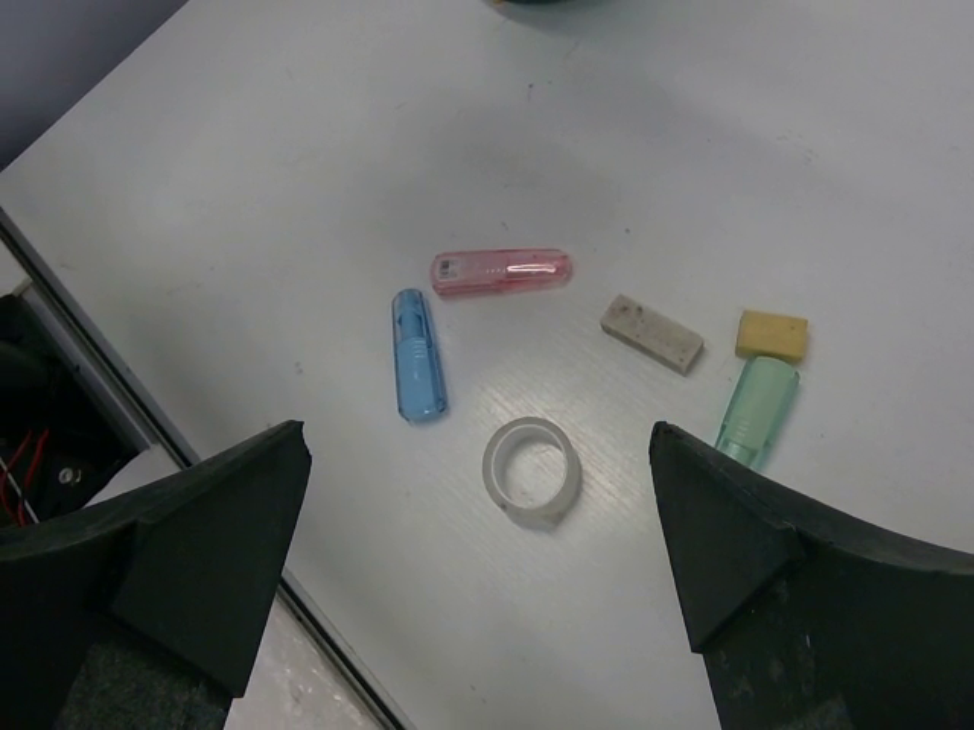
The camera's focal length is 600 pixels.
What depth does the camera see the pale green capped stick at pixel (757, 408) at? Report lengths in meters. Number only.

0.295

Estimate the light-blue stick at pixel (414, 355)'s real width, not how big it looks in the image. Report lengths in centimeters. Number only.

2.6

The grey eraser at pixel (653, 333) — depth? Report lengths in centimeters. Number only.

32.5

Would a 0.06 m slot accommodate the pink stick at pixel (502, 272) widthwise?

Yes

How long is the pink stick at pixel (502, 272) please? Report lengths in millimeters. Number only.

86

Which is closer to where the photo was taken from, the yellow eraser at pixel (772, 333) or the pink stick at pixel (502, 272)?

yellow eraser

